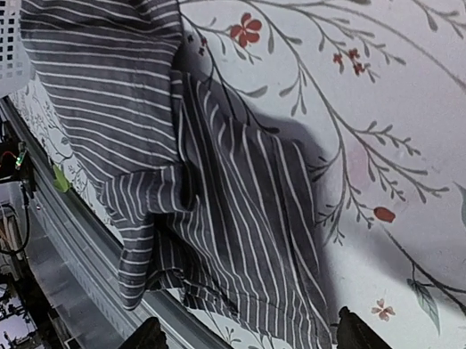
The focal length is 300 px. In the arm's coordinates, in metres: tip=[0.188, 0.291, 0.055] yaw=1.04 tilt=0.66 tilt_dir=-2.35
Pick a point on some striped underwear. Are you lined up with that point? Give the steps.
Striped underwear: pixel (112, 80)
Going straight down, the gripper lands at: (306, 276)
Error right in the picture ~ -0.089 m
Error up in the picture ~ 0.085 m
Picture right, in the arm's axes = (cos(yaw), sin(yaw)) = (cos(1.04), sin(1.04)) = (0.506, 0.862)
Picture up, in the arm's axes = (-sin(yaw), cos(yaw)) = (-0.862, 0.506)
Move = error right * picture right + error up * picture up = -0.089 * (0.506, 0.862) + 0.085 * (-0.862, 0.506) = (-0.118, -0.034) m
New position = tip + move = (0.188, 0.291) + (-0.118, -0.034) = (0.070, 0.257) m
Length of the move = sqrt((-0.118)**2 + (-0.034)**2) = 0.123 m
Lined up (within 0.02 m)? 0.123 >= 0.02, so no
